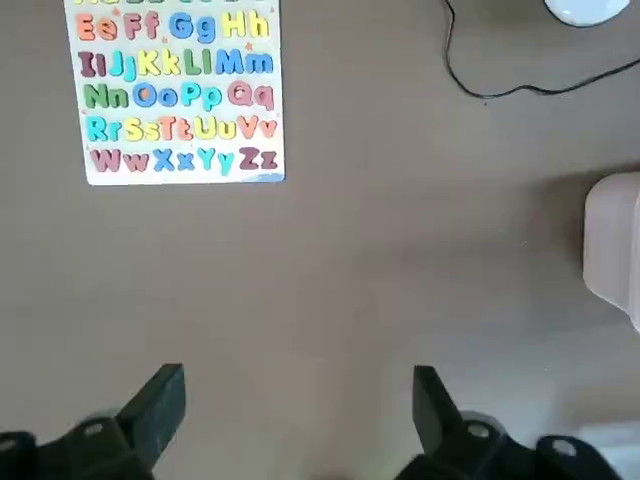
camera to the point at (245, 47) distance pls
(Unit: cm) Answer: 55.1 centimeters
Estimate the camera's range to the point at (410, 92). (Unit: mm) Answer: 568 millimeters
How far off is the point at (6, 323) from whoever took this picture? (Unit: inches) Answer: 24.9 inches
